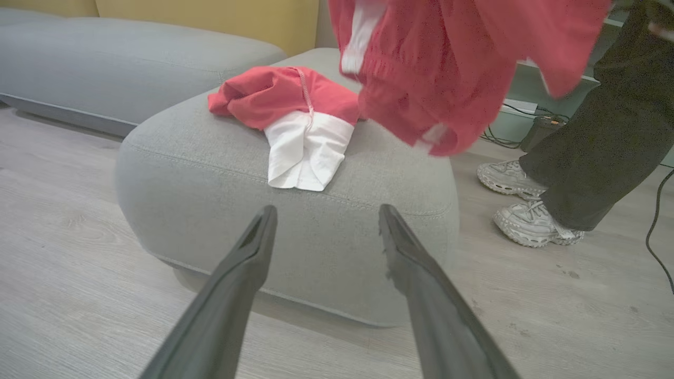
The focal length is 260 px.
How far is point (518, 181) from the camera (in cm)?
106.8
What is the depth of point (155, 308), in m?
0.527
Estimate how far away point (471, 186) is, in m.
1.095
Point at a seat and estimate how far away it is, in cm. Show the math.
Position in the image: (210, 174)
Edge pixels: (121, 148), (456, 248)
Span in pixels = √((456 − 121)² + (248 − 148)²) = 350 px
Actual span ≈ 55.6 cm
Depth = focal length × actual span / span in pixels = 260 × 55.6 / 350 = 41.3 cm
